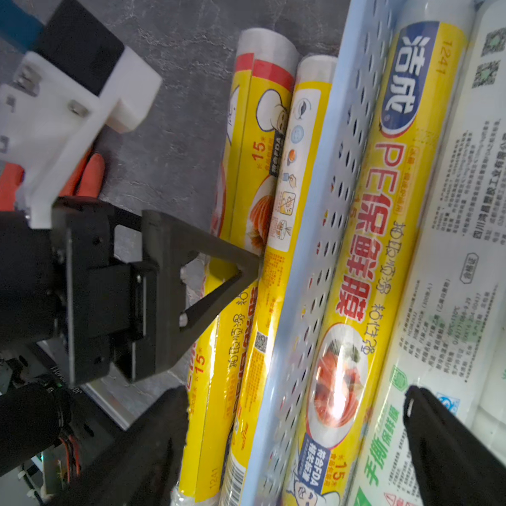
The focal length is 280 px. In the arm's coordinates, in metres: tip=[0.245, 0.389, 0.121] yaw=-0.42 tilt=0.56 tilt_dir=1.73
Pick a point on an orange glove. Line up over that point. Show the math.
Orange glove: pixel (84, 181)
Where the gripper would land: (340, 345)
Error right in the image ≈ -0.238 m
Error up in the image ≈ 0.105 m
Image right, in the arm's axes = (cos(yaw), sin(yaw)) = (cos(-0.42), sin(-0.42)) = (0.913, -0.408)
Image up, in the arm's axes = (-sin(yaw), cos(yaw)) = (0.408, 0.913)
Move = error right · image right + error up · image up = -0.238 · (0.913, -0.408) + 0.105 · (0.408, 0.913) = (-0.174, 0.193) m
Goal = tip + move = (0.245, 0.389) + (-0.174, 0.193) = (0.071, 0.582) m
Distance to move = √((-0.174)² + 0.193²) = 0.260 m
Lined up before the move (within 0.02 m)? 0.260 ≥ 0.02, so no
